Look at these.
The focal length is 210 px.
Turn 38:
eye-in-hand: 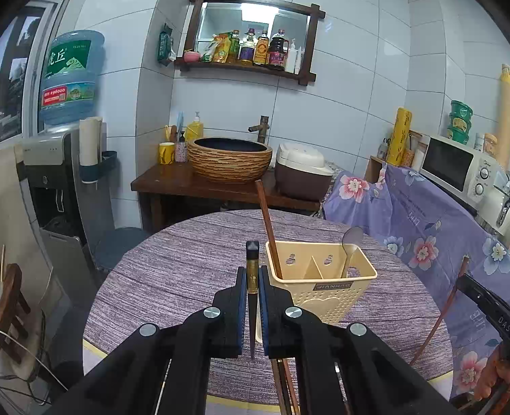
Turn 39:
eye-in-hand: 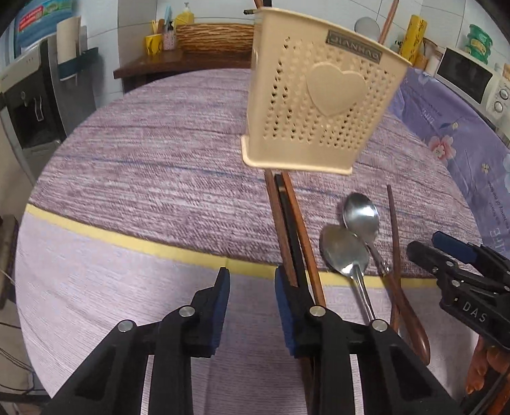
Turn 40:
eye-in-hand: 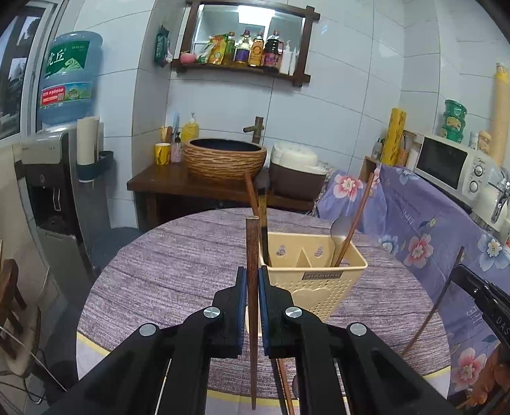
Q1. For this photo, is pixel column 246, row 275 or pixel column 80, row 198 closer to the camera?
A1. pixel column 246, row 275

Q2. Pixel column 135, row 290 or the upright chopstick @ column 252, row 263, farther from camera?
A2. pixel column 135, row 290

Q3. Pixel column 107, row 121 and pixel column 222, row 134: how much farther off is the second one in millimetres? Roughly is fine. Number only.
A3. 457

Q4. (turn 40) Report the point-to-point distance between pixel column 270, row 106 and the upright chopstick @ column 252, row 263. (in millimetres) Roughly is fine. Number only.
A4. 1143

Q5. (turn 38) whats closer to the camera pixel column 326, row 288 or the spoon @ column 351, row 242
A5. pixel column 326, row 288

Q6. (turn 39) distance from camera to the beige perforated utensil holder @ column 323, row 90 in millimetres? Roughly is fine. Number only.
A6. 145

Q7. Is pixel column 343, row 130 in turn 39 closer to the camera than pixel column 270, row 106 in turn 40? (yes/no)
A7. Yes

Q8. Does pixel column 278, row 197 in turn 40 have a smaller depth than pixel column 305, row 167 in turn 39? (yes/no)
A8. No

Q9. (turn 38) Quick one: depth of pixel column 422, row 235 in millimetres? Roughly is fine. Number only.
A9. 683

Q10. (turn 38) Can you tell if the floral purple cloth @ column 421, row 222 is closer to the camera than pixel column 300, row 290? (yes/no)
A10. No

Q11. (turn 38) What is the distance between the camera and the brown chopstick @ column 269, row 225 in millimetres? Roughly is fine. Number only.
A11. 244

